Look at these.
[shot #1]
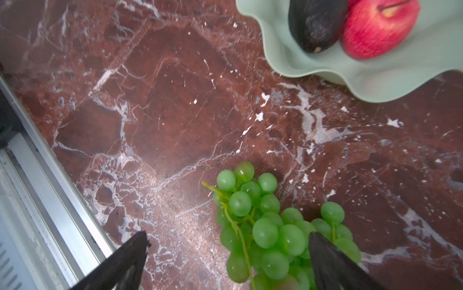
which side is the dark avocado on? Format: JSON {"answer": "right"}
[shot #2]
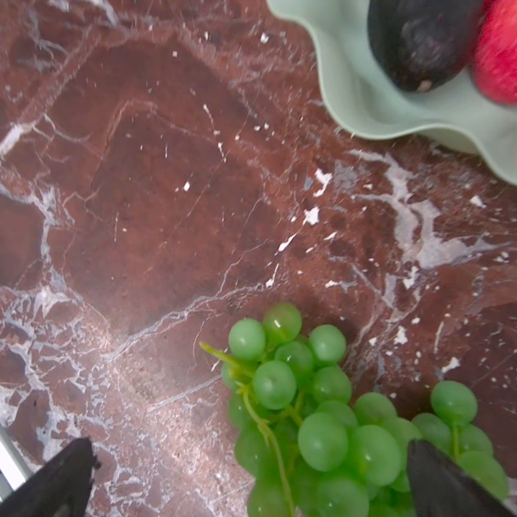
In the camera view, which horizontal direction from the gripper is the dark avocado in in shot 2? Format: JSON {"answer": "right"}
